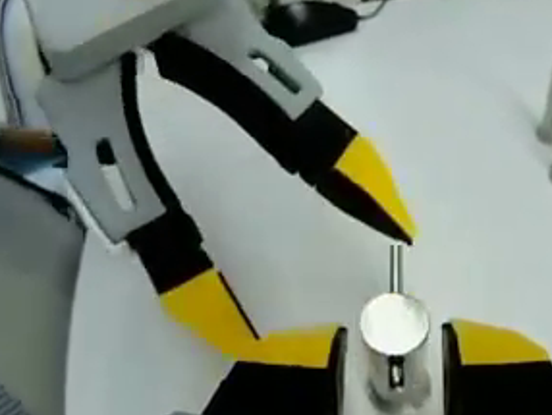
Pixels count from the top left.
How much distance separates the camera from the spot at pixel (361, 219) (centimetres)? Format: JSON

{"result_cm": 16.3}

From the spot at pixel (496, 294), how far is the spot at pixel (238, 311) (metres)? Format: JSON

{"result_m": 0.118}

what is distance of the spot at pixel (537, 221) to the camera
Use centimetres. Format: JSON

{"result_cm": 18.6}

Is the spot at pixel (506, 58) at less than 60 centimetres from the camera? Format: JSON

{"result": true}

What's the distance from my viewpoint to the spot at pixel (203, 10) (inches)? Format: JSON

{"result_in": 5.7}

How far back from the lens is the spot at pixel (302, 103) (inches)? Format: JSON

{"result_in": 6.1}

